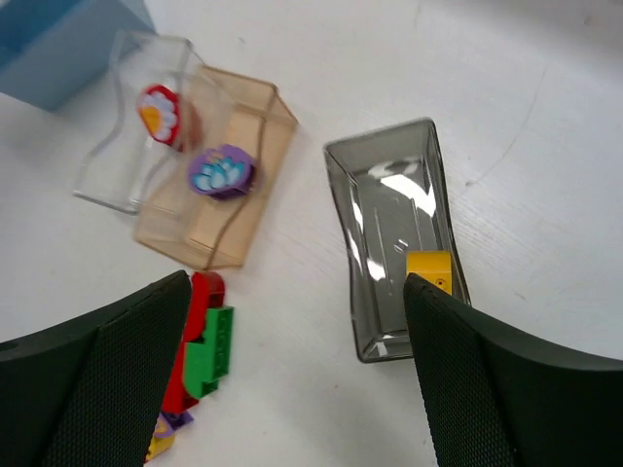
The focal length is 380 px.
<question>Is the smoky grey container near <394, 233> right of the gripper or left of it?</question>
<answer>Right</answer>
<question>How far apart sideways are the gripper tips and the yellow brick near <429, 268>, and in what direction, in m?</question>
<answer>Right by 0.092m</answer>
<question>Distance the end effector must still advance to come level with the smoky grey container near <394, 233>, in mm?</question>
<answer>128mm</answer>
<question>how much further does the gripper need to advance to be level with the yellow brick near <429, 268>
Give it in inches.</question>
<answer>3.1in</answer>
